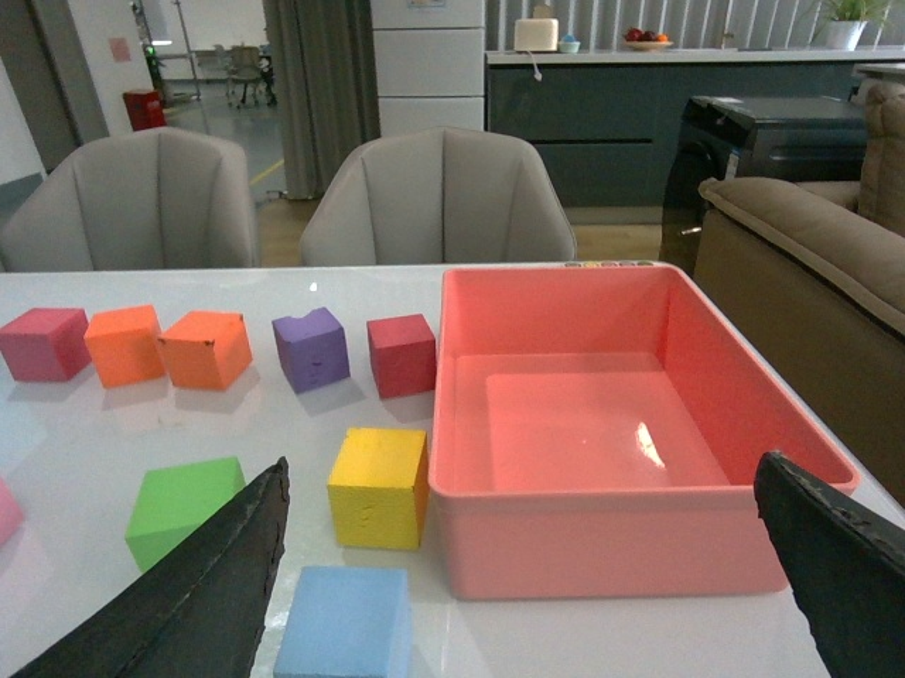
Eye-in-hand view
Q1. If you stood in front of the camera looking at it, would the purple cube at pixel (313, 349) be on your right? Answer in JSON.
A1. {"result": "yes"}

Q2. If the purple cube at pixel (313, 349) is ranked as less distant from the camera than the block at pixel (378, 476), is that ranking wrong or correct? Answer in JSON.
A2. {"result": "wrong"}

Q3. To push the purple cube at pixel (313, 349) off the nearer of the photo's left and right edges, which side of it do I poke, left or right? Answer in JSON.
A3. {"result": "right"}

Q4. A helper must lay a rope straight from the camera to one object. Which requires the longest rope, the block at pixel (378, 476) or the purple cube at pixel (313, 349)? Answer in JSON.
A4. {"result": "the purple cube"}

